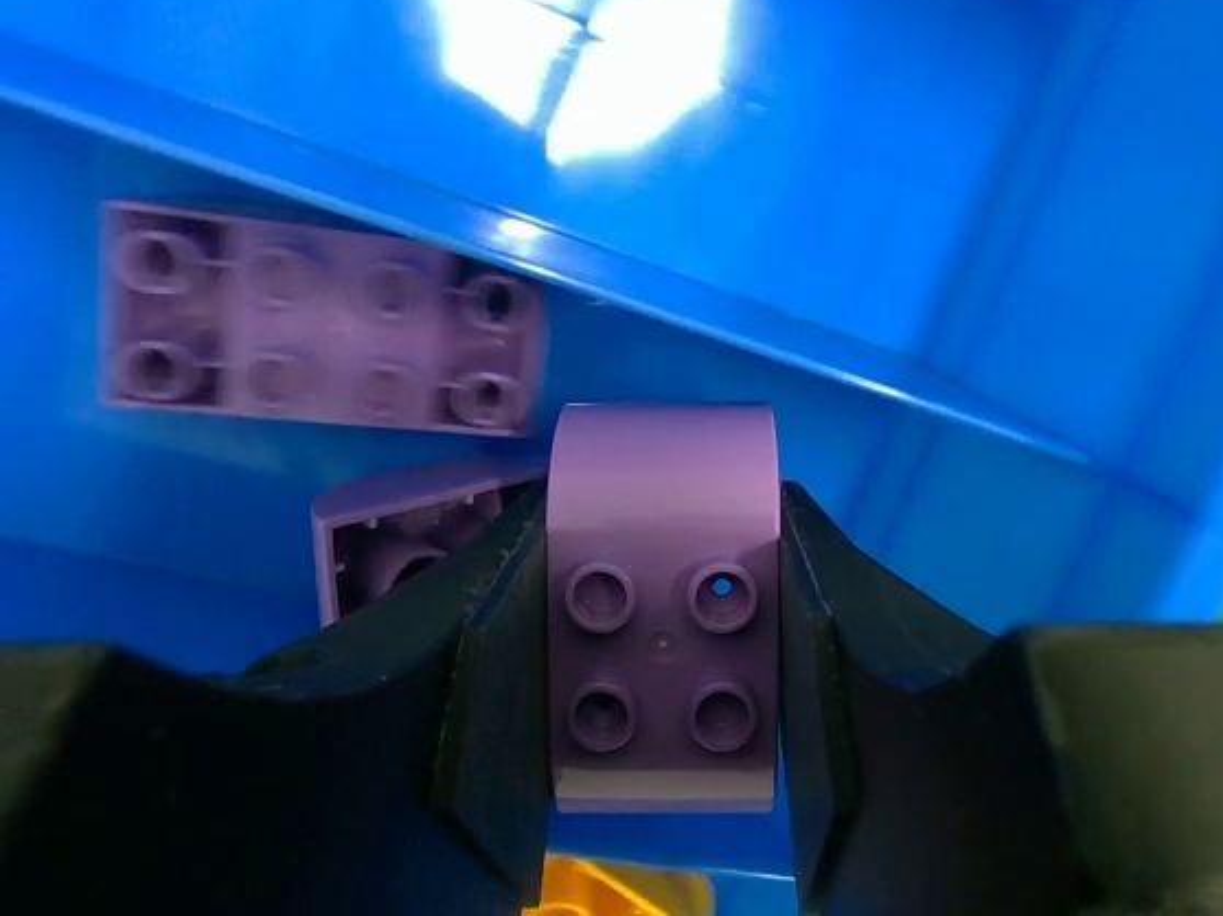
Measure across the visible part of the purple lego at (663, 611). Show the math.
Real size ~ 5.5 cm
Edges: (663, 408), (663, 809)
Apparent size = 809 - 408 = 401 px
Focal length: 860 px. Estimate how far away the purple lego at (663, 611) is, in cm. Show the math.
Distance from the camera = focal length * real size / apparent size = 860 * 5.5 / 401 = 11.8 cm
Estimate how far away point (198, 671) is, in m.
0.137
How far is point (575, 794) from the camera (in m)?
0.114
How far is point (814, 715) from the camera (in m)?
0.082
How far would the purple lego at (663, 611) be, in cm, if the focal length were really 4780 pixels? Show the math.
Distance from the camera = focal length * real size / apparent size = 4780 * 5.5 / 401 = 65.6 cm
